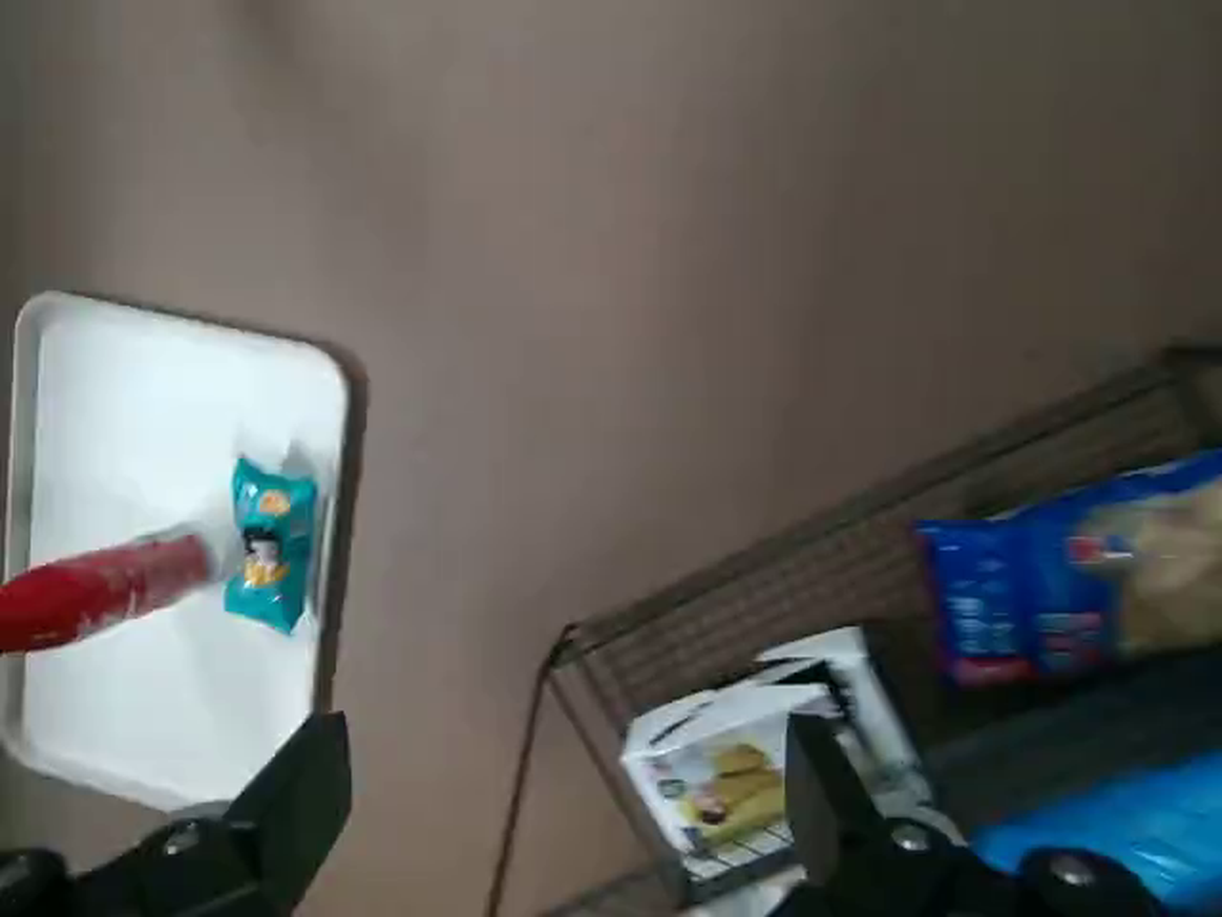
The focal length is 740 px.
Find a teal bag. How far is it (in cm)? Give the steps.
Location: (273, 505)
Edge pixels: (266, 624), (275, 473)
Size in pixels = √((275 - 266)² + (624 - 473)²) = 151 px
Actual size ≈ 10.4 cm
Depth = focal length · actual size / size in pixels = 740 · 10.4 / 151 = 51.0 cm
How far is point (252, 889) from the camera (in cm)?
8.1
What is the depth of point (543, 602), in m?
0.498
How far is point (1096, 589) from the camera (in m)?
0.377
